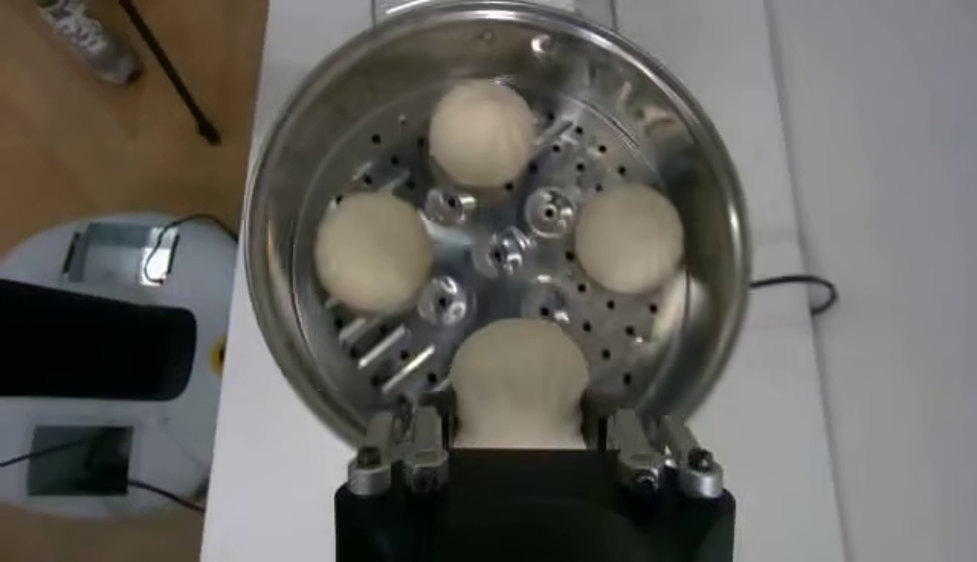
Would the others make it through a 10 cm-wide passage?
yep
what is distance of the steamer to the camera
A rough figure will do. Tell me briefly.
Maybe 29 cm.
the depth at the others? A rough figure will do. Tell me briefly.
Close to 31 cm.
